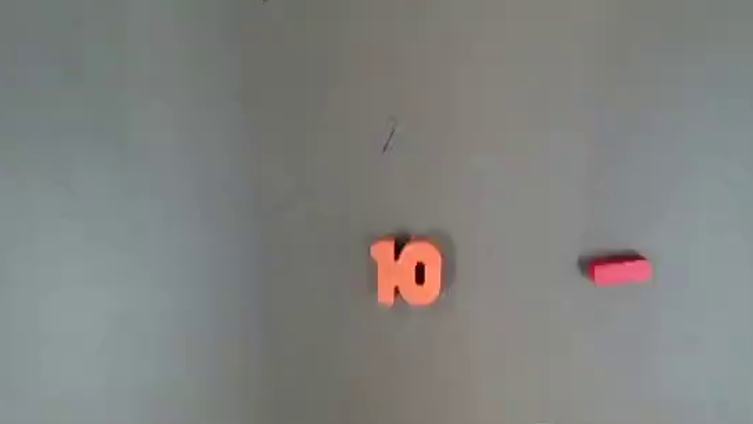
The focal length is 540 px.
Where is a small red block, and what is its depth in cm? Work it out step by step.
Position in the image: (618, 270)
Edges: (587, 272), (650, 267)
Size in the image = sqrt((650 - 587)^2 + (272 - 267)^2) = 63 px
Real size: about 3.5 cm
Distance = focal length * real size / size in the image = 540 * 3.5 / 63 = 30.0 cm
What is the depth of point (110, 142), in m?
0.305
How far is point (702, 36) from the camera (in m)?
0.278
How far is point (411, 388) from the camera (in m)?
0.331
